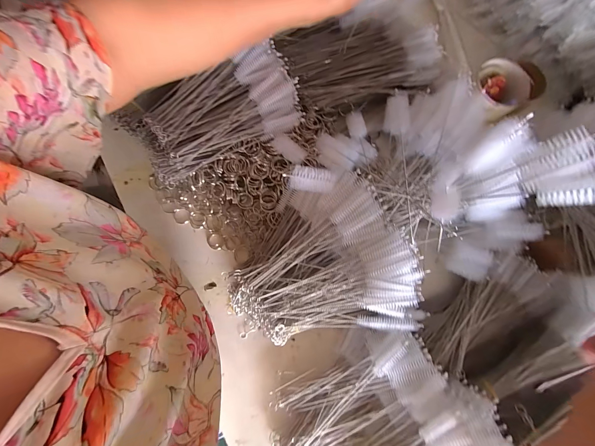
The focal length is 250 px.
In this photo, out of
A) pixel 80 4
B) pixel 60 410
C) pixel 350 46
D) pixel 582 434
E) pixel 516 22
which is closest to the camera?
pixel 60 410

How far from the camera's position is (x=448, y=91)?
0.297 meters

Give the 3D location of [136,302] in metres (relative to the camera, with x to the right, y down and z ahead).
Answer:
(-0.137, 0.067, 0.215)

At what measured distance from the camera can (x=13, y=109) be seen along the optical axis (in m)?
0.179

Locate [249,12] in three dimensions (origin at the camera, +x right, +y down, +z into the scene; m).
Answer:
(-0.050, -0.217, 0.260)

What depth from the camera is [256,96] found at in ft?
1.146

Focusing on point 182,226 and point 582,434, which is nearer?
point 582,434

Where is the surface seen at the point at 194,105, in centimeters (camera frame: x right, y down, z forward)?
(-14.5, -16.6, 35.8)

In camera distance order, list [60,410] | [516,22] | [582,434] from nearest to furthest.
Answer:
1. [60,410]
2. [582,434]
3. [516,22]

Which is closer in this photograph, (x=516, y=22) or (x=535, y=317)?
(x=535, y=317)

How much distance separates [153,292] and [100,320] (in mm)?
50

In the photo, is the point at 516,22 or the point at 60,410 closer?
the point at 60,410

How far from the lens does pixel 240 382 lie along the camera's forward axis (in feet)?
1.183

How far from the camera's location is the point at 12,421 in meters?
0.119

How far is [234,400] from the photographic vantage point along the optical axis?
1.167ft

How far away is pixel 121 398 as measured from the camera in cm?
16.1

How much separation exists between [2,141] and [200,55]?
0.607ft

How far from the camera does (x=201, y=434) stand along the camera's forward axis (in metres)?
0.196

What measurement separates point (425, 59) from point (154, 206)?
1.485 feet

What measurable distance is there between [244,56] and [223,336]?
1.284 ft

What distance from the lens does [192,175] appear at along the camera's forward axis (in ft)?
1.262

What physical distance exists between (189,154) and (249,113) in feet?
0.351

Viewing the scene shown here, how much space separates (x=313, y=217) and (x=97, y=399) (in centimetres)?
24.0
